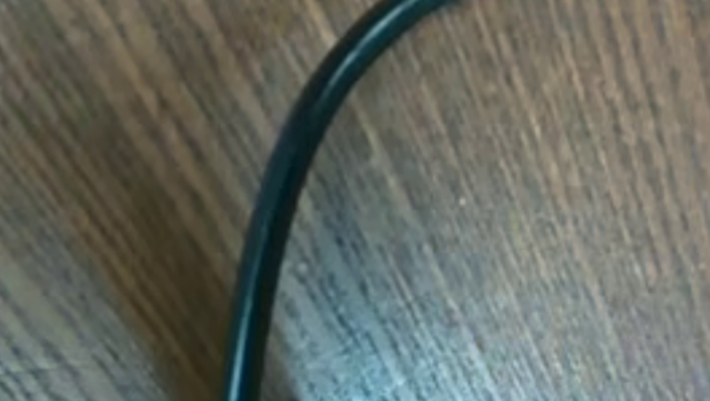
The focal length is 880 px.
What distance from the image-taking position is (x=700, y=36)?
0.292 ft

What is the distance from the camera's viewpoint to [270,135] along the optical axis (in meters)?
0.081

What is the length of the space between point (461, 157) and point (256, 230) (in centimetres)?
2.1

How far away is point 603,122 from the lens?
0.296ft

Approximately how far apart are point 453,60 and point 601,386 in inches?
1.82

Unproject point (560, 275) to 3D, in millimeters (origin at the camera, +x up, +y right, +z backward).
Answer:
(-8, 22, -97)

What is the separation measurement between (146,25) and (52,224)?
0.82 inches

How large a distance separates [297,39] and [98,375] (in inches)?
1.56

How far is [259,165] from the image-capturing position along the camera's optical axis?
0.082 metres

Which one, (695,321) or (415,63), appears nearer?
(415,63)

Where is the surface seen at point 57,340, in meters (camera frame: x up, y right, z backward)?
(-0.014, -0.030, -0.084)

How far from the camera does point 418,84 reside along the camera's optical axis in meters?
0.083

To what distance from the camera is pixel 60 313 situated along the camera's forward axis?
83 mm

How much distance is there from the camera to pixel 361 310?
0.092 meters

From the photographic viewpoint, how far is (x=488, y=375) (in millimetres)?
101

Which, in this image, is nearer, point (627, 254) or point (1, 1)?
point (1, 1)

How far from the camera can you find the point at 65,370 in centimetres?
8.6

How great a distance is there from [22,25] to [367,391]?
0.174 ft

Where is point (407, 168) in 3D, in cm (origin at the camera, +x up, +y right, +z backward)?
(0.3, 0.5, -8.6)

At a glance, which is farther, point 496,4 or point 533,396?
point 533,396
